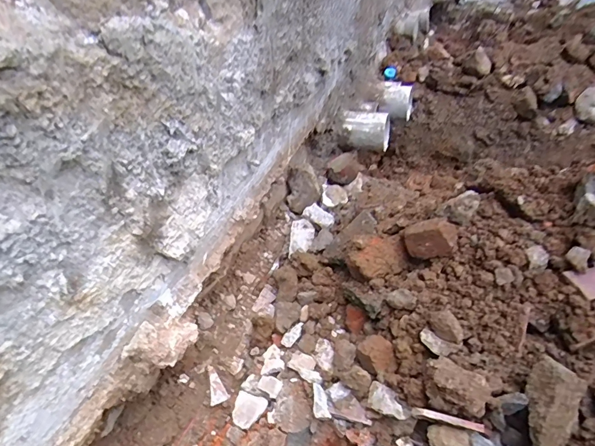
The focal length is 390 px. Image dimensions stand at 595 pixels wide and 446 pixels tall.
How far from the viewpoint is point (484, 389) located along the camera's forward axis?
0.504m

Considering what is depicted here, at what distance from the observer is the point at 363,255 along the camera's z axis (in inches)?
25.85

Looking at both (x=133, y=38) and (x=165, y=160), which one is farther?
(x=165, y=160)

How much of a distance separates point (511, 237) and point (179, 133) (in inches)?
20.27

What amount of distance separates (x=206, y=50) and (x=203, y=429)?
54.9 centimetres

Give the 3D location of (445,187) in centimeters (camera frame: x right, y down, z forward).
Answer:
(43.5, -10.3, 113.3)

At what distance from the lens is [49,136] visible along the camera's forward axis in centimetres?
32.7

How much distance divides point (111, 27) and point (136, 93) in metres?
0.066

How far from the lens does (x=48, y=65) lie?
0.314 meters

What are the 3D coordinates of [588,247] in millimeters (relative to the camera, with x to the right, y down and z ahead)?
(422, 35, 552)

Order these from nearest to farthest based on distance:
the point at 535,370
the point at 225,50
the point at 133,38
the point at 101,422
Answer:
the point at 133,38 < the point at 101,422 < the point at 535,370 < the point at 225,50

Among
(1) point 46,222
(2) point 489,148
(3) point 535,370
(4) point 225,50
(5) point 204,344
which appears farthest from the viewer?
(2) point 489,148

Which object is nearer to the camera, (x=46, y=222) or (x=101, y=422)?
(x=46, y=222)

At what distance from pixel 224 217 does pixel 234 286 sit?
0.184 meters

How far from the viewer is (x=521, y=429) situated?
20.63 inches

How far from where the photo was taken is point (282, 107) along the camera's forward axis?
30.67 inches

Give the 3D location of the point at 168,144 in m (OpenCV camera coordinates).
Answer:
(-0.151, -0.093, 0.466)

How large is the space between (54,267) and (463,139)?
1578 millimetres

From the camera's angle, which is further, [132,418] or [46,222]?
[132,418]

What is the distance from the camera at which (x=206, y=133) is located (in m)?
0.534

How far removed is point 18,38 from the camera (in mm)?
294

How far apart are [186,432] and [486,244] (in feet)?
1.744

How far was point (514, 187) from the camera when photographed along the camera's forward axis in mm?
657
